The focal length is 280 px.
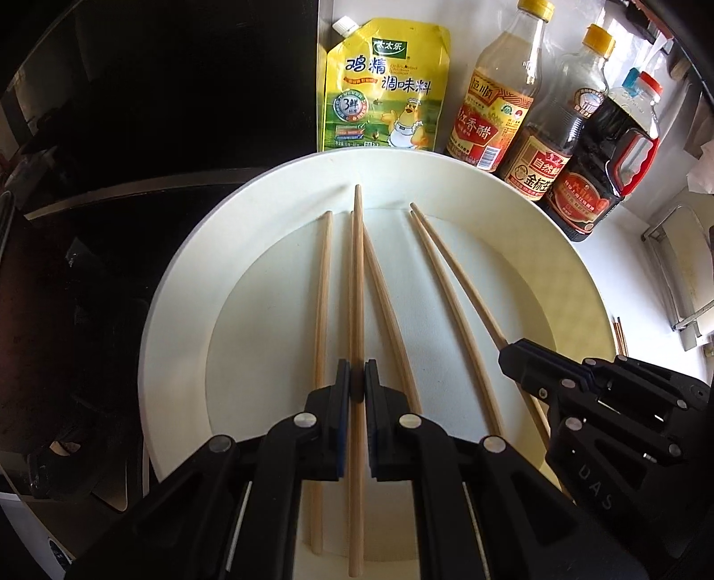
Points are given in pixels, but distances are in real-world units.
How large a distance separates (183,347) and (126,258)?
0.175 meters

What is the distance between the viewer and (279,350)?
0.165 meters

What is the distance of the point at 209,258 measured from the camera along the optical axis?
0.481 ft

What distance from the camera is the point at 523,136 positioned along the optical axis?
8.41 inches

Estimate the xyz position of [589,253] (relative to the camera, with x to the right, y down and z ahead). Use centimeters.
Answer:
(32.5, -6.3, 27.3)

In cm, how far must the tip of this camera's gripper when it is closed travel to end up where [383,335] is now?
4.9

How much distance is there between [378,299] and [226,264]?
0.343 feet

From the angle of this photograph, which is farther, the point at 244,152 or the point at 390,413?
the point at 244,152

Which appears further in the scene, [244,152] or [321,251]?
[244,152]

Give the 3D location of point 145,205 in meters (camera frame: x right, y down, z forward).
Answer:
(-0.251, -0.110, 0.240)

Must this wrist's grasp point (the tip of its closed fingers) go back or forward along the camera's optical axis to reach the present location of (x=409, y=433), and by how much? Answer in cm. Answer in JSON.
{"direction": "back", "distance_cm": 5.9}

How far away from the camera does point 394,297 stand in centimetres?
18.7

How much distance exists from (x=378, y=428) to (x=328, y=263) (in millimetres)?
133

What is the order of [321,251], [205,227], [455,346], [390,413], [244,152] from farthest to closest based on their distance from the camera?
[244,152] → [321,251] → [455,346] → [205,227] → [390,413]

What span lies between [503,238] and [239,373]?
8.88 inches

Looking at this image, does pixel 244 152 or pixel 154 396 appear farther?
pixel 244 152

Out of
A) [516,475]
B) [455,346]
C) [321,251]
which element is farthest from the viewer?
[321,251]

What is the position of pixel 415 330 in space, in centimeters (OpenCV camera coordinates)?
(4.0, 2.1, 17.8)

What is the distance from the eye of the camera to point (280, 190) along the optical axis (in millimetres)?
167

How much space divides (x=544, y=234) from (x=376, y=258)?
0.445ft

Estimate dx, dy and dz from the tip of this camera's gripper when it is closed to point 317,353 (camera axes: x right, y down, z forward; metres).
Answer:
(-0.023, -0.001, 0.032)

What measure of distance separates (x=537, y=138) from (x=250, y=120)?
28.5 cm

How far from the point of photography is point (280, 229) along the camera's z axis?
0.631 ft

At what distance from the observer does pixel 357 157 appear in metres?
0.174

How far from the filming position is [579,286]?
156 mm

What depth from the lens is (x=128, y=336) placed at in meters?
0.173

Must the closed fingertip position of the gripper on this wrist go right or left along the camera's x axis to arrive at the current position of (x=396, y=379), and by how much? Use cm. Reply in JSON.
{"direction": "right", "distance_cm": 2.5}
